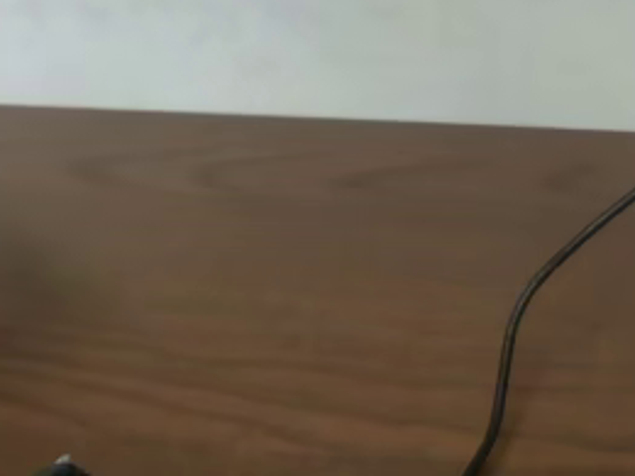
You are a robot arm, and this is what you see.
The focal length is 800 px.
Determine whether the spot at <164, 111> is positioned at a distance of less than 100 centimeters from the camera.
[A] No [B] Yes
B
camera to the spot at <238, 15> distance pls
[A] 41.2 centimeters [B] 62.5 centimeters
B
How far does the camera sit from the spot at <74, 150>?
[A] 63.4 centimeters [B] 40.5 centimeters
A
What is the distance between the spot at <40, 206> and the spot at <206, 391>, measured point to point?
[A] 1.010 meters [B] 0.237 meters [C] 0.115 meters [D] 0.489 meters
B
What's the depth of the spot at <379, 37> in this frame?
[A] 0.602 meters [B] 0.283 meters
A
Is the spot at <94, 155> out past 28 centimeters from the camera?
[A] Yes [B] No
A
